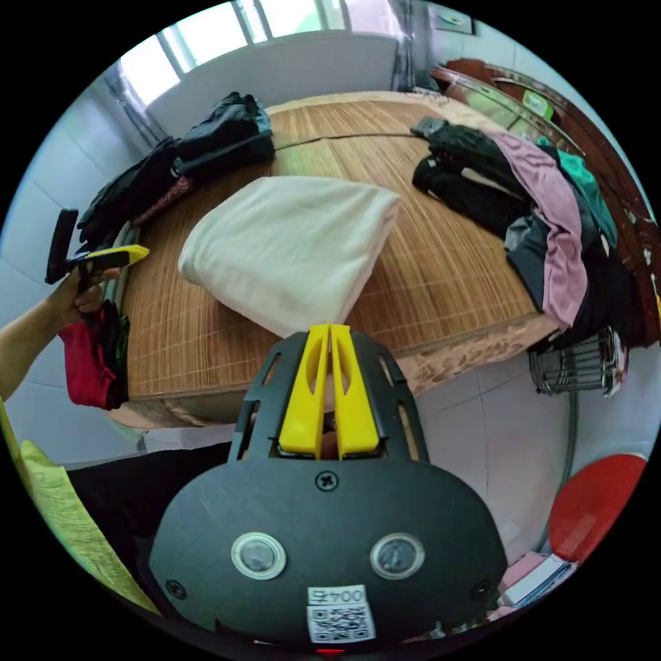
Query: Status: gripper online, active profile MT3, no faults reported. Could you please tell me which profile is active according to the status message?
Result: MT3
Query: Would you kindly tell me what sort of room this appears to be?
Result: A bedroom
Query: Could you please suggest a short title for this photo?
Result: Laundry day in the bedroom
Query: How far away from the viewer does the surface at [175, 349] sit (cm)?
Result: 39.5 centimeters
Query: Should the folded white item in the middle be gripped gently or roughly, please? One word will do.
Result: Gently
